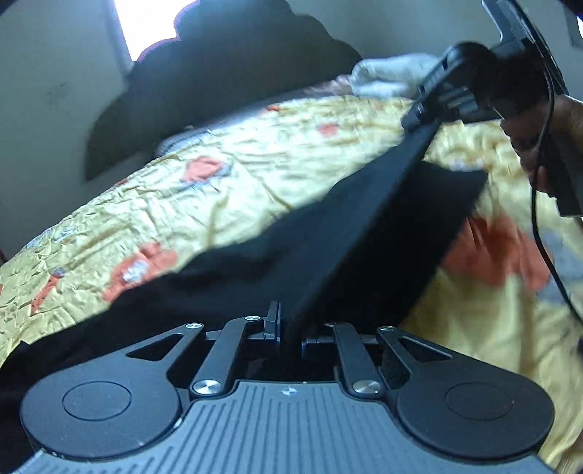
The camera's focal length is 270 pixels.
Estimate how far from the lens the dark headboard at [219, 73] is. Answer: 47.7 inches.
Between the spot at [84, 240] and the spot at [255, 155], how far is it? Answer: 13.2 inches.
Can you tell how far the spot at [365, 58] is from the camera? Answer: 66.6 inches.
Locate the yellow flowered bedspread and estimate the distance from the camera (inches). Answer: [237, 193], 13.3 inches
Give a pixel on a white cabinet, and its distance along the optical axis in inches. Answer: I don't see a white cabinet.
